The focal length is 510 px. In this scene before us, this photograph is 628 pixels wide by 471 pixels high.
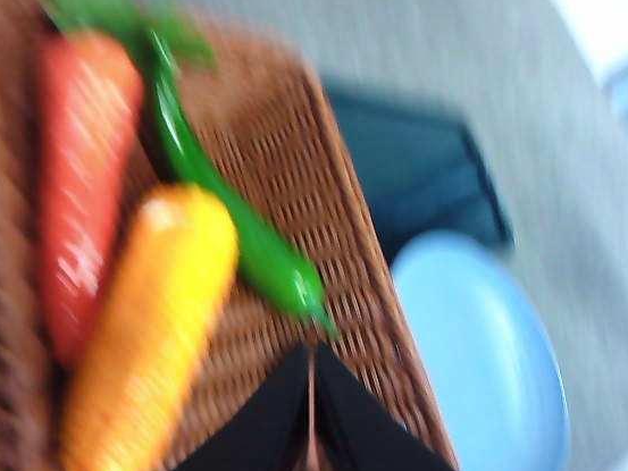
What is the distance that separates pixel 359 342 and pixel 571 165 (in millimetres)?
564

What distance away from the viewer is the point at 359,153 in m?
0.420

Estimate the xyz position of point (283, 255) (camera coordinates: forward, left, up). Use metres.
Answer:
(0.273, 0.016, -0.011)

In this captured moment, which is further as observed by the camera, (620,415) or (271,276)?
(620,415)

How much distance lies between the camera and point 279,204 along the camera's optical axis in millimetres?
319

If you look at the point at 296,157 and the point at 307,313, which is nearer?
the point at 307,313

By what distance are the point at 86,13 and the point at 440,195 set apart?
0.326 m

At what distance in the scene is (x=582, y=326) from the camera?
0.544 m

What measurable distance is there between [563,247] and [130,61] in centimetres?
52.2

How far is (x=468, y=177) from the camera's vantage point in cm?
51.3

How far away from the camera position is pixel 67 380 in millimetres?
202

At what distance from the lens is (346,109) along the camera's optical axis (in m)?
0.436

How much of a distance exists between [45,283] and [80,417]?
0.056m

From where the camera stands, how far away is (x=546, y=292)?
0.527 meters

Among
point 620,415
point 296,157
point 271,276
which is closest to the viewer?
point 271,276

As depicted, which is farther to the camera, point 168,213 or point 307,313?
point 307,313

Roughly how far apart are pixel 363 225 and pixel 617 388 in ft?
1.342

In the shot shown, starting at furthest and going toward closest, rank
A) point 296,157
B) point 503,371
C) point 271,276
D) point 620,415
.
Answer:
point 620,415
point 503,371
point 296,157
point 271,276

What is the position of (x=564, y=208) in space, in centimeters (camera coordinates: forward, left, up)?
(63.8, -31.0, 3.4)

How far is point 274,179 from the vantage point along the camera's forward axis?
32.3 centimetres

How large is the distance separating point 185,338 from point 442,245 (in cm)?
27.7

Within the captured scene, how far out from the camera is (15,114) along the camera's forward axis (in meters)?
0.222

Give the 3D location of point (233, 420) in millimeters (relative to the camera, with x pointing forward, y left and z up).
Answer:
(88, 14, -31)
